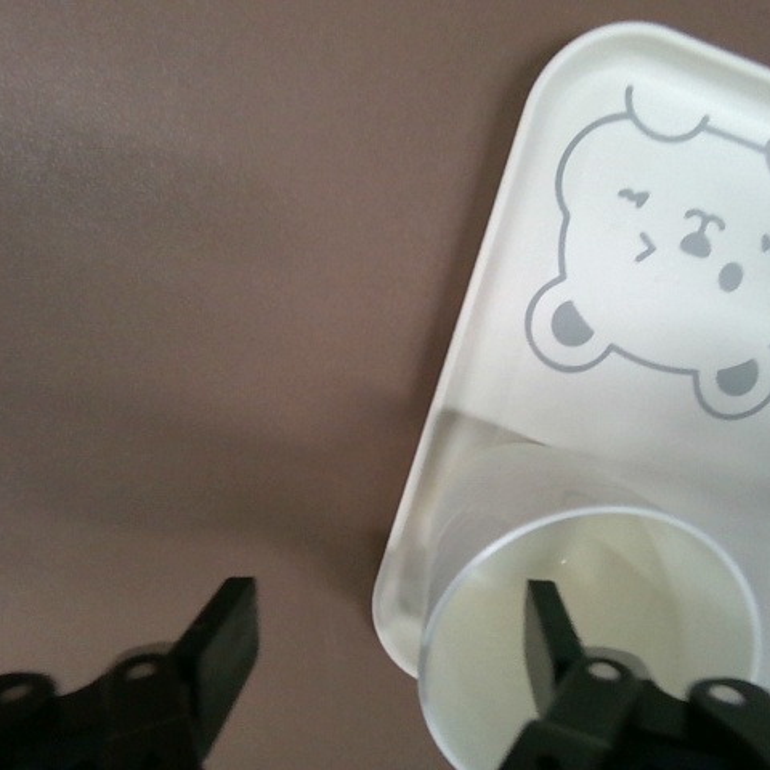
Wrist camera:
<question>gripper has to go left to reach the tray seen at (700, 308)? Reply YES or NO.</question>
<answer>NO.</answer>
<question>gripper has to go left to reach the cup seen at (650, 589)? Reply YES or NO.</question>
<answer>NO.</answer>
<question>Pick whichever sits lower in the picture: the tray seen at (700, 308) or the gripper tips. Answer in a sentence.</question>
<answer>In the picture, the gripper tips appear lower than the tray seen at (700, 308).</answer>
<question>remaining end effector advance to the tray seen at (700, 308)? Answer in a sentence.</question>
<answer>Ignoring sideways offset, the tray seen at (700, 308) is ahead of the fingertips along the tool axis by 51 mm.</answer>
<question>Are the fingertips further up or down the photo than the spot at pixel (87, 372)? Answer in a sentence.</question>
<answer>In the photo, the fingertips appear further down.</answer>
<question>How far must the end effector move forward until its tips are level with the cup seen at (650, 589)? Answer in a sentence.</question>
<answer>Only counting the approach direction, the cup seen at (650, 589) is forward of the fingertip plane by 25 mm.</answer>
